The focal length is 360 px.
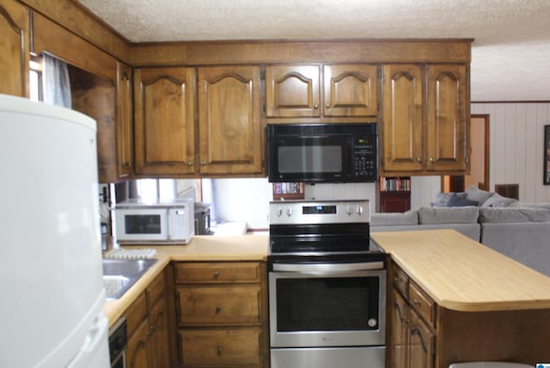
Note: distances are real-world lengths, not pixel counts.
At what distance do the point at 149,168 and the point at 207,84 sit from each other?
70cm

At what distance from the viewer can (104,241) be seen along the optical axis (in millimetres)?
2255

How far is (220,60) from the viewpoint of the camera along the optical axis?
2434 mm

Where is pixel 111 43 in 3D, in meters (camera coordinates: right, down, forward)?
(-0.99, -0.85, 2.17)

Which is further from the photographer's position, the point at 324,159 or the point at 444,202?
the point at 444,202

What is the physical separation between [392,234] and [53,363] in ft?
7.83

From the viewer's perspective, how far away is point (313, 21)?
6.76 ft

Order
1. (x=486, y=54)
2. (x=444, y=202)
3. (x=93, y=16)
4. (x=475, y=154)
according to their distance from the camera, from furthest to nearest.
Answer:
(x=475, y=154) > (x=444, y=202) > (x=486, y=54) > (x=93, y=16)

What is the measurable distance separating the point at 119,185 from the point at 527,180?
6.69 meters

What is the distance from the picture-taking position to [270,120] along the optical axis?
8.11 feet

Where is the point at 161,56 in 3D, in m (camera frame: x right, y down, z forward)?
(-0.77, -0.86, 2.43)

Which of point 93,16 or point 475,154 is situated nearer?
point 93,16

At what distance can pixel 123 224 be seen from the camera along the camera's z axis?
7.94ft

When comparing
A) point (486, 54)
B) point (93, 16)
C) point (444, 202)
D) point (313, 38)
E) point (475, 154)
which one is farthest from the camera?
point (475, 154)

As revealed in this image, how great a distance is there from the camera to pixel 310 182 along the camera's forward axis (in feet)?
7.93

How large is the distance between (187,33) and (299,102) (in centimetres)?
84

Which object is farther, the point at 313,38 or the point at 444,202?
the point at 444,202

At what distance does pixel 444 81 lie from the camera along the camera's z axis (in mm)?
2461

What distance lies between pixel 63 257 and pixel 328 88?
6.67 ft

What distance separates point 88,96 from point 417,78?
2156 mm

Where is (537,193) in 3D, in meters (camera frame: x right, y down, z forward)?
(4.59, 0.17, 6.37)

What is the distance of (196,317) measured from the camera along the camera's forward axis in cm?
228

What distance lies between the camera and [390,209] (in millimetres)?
6394
